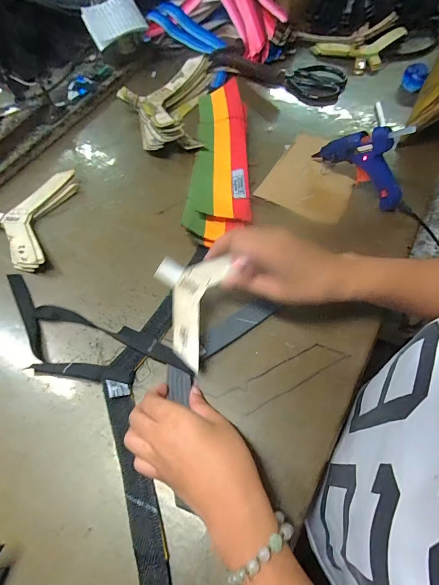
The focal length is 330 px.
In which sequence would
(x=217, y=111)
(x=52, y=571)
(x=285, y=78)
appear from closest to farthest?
(x=52, y=571) < (x=217, y=111) < (x=285, y=78)

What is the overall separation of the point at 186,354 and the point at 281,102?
1.666 feet

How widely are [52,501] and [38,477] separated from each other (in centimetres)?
2.7

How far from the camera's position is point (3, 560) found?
0.907 ft

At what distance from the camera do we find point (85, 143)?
1.855ft

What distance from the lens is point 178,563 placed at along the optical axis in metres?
0.27

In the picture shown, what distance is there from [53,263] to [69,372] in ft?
0.54

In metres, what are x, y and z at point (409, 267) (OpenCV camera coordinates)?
(0.193, -0.026, 0.331)

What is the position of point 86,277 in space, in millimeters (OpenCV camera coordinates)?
(-175, -19, 432)

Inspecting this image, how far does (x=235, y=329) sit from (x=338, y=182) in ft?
0.94

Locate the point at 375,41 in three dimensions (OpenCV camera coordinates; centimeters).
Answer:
(31.9, -51.3, 67.0)

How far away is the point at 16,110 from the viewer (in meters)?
0.56

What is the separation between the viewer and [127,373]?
0.35 meters

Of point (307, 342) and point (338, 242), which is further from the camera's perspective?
point (338, 242)

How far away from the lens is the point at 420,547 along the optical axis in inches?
6.48

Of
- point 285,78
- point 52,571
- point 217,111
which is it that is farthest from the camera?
point 285,78

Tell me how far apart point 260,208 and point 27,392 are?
0.37 meters

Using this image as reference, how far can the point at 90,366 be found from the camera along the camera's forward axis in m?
0.36

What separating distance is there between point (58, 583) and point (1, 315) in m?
0.28

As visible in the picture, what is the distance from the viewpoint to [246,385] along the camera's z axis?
1.139 feet

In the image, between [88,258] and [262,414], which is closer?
[262,414]

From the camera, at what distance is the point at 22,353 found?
0.37 metres

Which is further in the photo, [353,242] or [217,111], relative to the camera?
[217,111]
